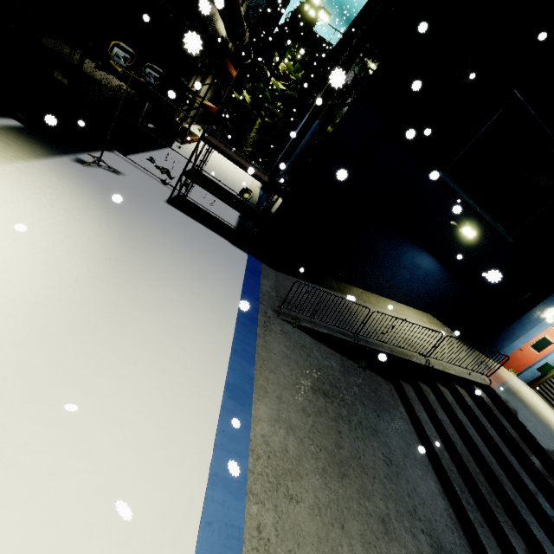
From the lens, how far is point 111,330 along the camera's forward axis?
3.76 meters

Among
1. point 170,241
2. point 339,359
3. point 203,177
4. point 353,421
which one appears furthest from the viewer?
point 203,177

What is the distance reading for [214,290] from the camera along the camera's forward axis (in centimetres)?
596

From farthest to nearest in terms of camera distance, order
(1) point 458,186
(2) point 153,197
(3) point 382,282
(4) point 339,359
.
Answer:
(3) point 382,282 > (1) point 458,186 > (2) point 153,197 > (4) point 339,359

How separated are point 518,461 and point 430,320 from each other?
16.2ft

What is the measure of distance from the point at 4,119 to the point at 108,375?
6.78 meters

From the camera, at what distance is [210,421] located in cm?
362

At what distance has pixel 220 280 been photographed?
6457mm

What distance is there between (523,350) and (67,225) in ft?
53.5

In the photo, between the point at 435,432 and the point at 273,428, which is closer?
the point at 273,428

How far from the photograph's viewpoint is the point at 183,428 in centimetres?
332

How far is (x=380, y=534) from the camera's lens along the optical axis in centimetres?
386

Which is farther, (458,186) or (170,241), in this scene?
(458,186)

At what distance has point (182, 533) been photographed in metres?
2.59

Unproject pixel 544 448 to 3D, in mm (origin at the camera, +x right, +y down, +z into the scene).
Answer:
(6191, 3984, 6422)

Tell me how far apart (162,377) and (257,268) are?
15.8 feet

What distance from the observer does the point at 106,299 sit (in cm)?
406

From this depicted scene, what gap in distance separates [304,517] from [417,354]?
5.82 meters

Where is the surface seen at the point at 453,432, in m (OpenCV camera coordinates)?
(4.20, 3.71, 6.61)

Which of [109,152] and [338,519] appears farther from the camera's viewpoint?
[109,152]

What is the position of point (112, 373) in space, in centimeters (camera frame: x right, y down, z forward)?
(-197, 116, 333)

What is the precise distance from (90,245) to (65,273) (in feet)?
2.94

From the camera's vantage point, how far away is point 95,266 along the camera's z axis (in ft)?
14.6
